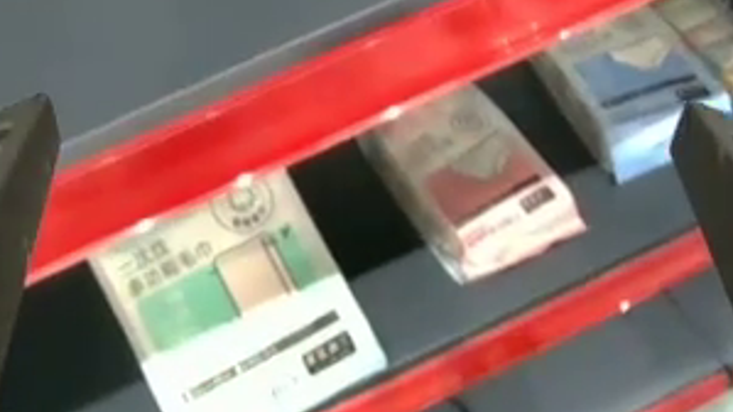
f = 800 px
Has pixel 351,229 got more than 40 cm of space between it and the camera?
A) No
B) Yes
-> B)
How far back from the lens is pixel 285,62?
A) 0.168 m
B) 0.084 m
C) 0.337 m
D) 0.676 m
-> C)
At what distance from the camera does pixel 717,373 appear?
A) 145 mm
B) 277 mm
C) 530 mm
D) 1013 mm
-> D)
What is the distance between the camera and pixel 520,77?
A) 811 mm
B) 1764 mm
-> A)
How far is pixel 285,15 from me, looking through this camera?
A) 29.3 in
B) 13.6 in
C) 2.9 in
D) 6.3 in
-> B)
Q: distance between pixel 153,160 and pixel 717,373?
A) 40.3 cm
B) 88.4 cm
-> B)
